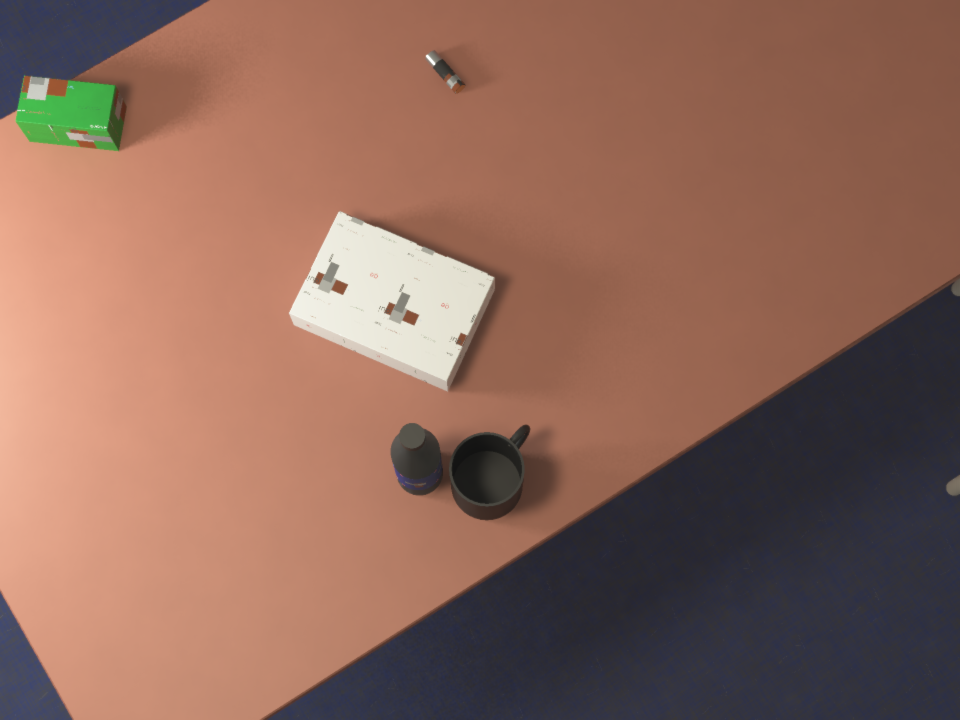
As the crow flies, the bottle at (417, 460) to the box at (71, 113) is 2.2 feet.
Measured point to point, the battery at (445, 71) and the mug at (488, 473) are 1.8 feet apart.
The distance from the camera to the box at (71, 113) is 7.3 feet.
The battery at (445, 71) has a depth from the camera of 7.5 feet.
